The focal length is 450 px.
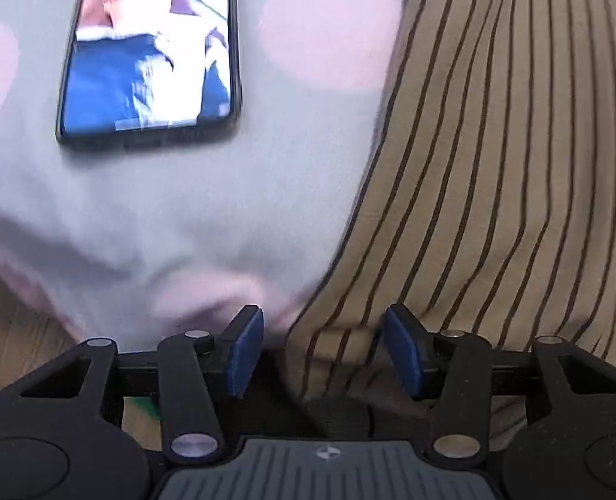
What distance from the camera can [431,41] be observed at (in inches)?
6.70

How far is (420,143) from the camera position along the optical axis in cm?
16.4

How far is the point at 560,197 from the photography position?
0.17 metres

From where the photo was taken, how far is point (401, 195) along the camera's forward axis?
16.0 centimetres

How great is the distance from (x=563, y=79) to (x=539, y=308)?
11.1 cm

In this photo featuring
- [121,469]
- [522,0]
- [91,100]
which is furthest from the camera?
[522,0]

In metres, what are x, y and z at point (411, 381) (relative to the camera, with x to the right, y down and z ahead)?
(0.024, 0.032, 0.102)

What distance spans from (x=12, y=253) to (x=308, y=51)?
0.15 meters

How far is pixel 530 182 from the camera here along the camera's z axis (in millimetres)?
168

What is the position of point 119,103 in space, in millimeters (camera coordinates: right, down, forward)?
(-69, -51, 145)

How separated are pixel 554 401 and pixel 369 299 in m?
0.09

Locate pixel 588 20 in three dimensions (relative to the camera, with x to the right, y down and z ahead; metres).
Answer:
(0.156, -0.124, 0.189)

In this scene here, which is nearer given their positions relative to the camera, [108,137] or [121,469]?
[121,469]

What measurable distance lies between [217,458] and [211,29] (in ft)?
0.50

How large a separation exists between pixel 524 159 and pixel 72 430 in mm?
181

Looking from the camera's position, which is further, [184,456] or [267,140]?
[267,140]

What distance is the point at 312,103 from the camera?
0.17 meters

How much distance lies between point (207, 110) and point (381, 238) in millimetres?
76

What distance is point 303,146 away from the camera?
0.545 feet

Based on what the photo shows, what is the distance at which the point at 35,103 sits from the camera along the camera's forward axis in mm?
156

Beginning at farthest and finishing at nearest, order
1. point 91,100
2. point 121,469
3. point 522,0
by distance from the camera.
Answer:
point 522,0 > point 91,100 > point 121,469

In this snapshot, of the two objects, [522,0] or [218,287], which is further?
[522,0]

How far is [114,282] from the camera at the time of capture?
0.15 m
